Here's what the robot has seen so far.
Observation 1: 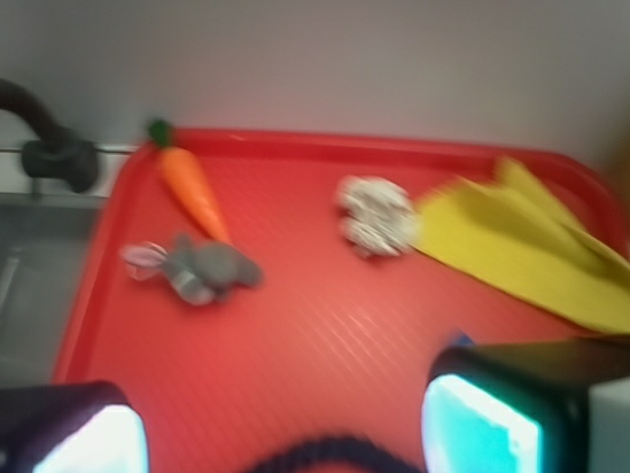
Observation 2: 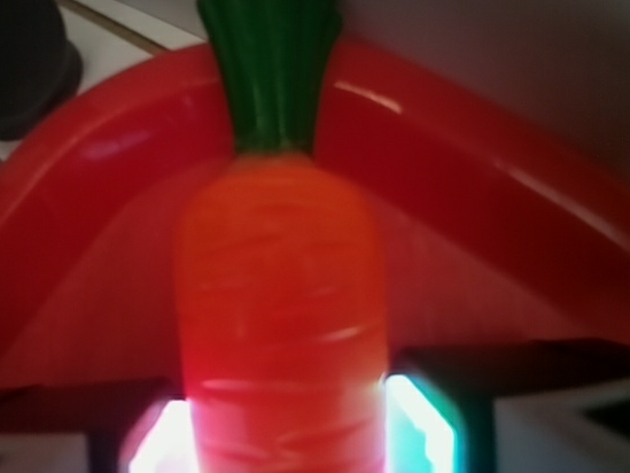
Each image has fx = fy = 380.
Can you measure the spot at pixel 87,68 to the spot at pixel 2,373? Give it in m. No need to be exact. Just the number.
0.08
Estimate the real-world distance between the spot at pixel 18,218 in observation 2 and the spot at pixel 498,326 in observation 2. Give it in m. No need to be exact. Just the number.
0.10
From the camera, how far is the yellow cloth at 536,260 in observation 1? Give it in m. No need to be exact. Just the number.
0.29
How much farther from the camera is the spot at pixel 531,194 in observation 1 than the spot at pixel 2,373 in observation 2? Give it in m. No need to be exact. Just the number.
0.23
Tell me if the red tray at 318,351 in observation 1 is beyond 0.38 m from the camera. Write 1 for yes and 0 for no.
0
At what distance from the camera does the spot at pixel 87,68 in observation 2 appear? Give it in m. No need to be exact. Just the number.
0.10
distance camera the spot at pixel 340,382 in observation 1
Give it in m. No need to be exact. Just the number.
0.25
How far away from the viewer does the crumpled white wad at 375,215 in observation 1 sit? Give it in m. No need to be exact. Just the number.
0.29
